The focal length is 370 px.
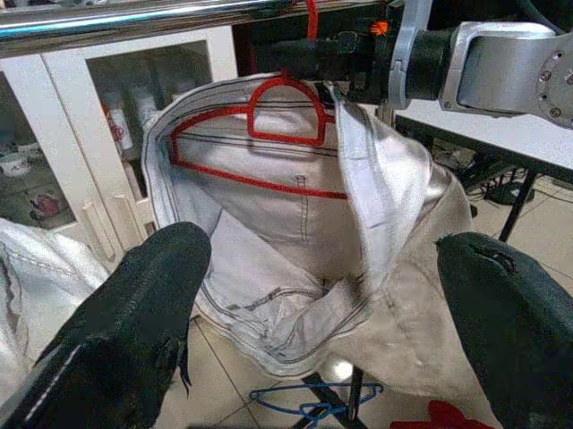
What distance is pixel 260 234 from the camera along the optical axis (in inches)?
18.54

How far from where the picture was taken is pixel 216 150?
0.382 m

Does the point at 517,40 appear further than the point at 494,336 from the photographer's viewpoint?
Yes

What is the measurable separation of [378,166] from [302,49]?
113 mm

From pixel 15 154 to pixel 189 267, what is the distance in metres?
0.819

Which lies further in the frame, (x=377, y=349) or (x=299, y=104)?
(x=377, y=349)

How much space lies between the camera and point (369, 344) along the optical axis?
500mm

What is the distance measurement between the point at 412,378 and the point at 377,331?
0.089 meters

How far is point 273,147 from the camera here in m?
0.365

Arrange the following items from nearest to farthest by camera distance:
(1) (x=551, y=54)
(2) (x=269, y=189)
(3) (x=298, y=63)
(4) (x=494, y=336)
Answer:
(4) (x=494, y=336) < (1) (x=551, y=54) < (3) (x=298, y=63) < (2) (x=269, y=189)

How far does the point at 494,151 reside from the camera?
490 mm

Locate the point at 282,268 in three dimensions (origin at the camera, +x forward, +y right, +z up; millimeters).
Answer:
(493, -10, -70)

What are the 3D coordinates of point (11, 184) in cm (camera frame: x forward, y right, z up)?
(70.8, -54.8, 6.5)

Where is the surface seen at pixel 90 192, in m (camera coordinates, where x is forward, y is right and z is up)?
(0.735, -0.405, 0.050)

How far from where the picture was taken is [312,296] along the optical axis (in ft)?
1.618

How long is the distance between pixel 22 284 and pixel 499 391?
0.286 m

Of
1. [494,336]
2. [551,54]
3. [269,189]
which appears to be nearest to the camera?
[494,336]

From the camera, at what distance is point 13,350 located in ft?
0.701

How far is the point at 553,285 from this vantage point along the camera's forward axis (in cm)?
7.0

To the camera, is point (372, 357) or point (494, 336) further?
point (372, 357)

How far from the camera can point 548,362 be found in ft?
0.198

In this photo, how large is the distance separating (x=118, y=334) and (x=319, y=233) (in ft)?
1.253

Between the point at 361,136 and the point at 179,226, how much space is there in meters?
0.241
